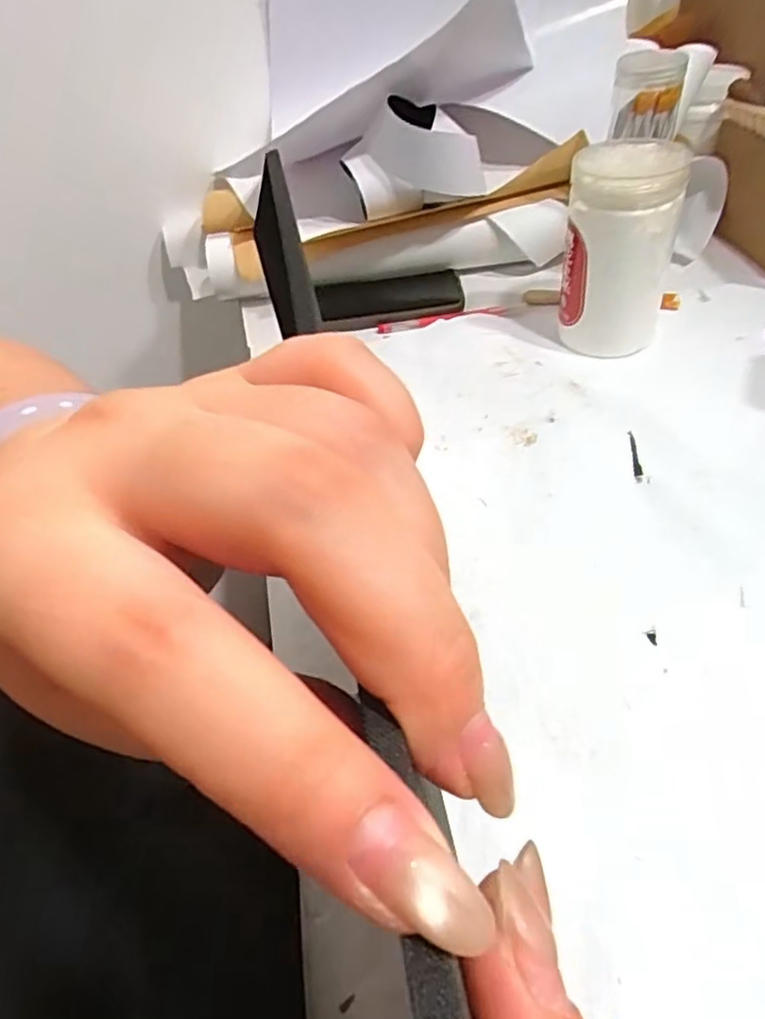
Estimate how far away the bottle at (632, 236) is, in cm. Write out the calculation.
Edge pixels: (631, 140), (611, 359)
True size ≈ 18.0 cm
Size in the image = √((631 − 611)² + (359 − 140)²) = 220 px
Focal length ≈ 660 px
Depth = focal length × true size ÷ size in the image = 660 × 18.0 ÷ 220 = 54.0 cm
